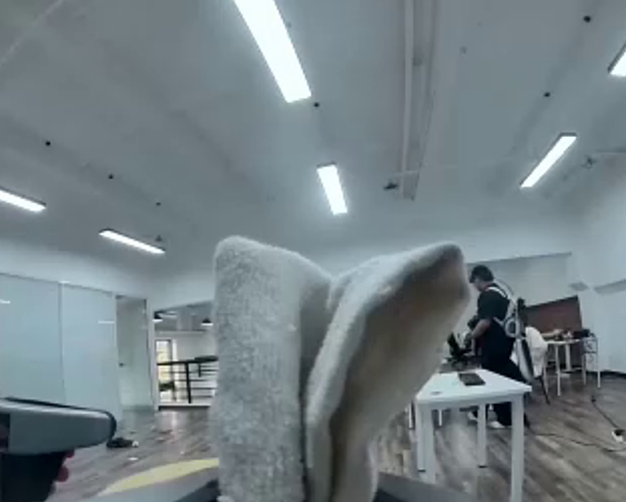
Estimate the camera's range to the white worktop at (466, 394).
1.4 metres.
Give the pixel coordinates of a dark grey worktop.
No dark grey worktop in view.
